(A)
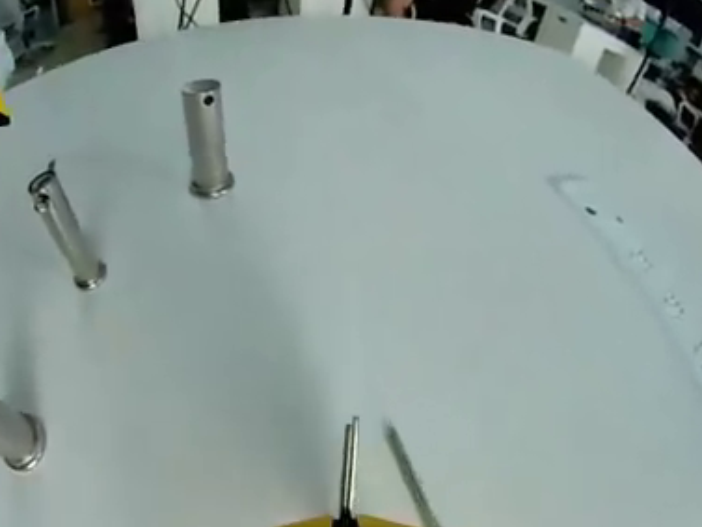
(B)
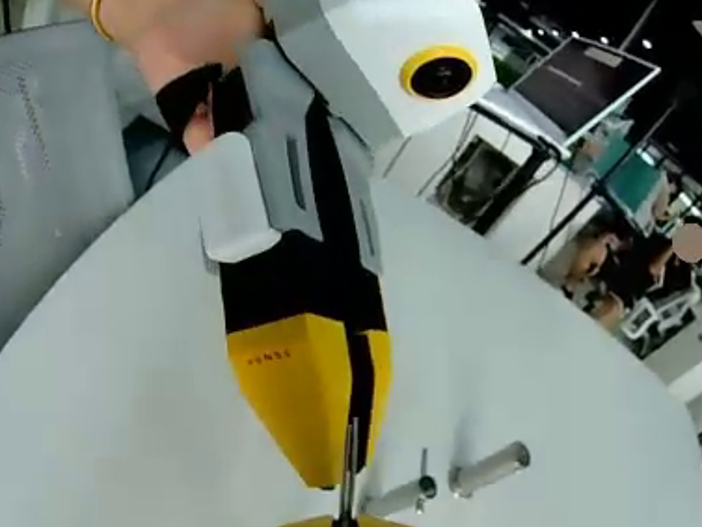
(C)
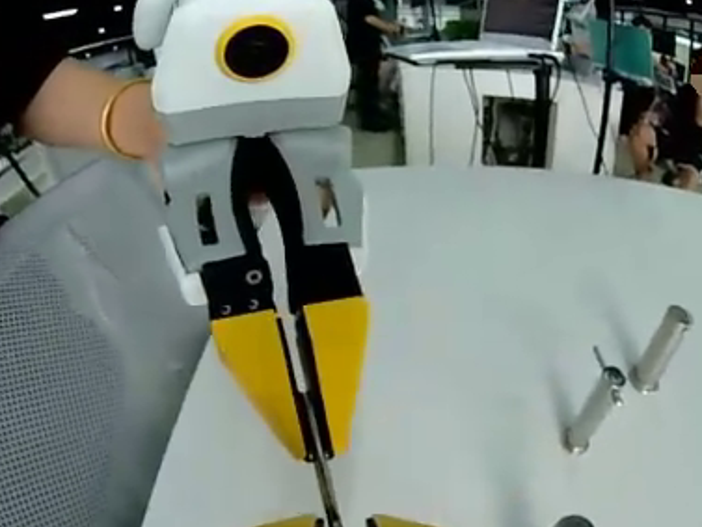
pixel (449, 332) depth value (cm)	28
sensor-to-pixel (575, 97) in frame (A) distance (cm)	48
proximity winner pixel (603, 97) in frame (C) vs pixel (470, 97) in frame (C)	pixel (603, 97) in frame (C)
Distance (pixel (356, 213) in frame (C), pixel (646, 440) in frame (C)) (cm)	23
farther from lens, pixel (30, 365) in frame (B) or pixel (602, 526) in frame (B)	pixel (602, 526) in frame (B)
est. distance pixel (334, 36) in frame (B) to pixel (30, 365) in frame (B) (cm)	23
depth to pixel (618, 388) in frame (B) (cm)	51
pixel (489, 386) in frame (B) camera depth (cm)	35
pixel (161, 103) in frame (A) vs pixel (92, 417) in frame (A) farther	pixel (161, 103) in frame (A)
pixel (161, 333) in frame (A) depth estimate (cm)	15
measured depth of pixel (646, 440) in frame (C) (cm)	18
